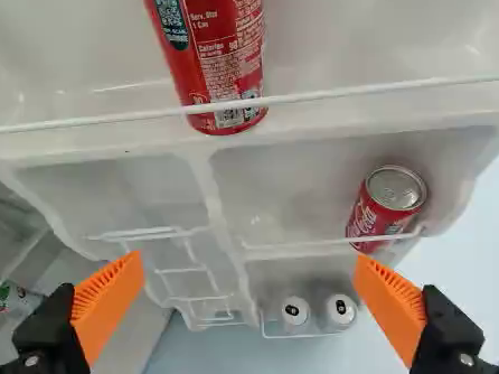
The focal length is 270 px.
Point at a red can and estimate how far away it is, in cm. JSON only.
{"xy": [208, 26], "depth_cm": 11.6}
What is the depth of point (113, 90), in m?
0.202
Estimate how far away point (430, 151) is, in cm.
24.0
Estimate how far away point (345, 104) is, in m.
0.169
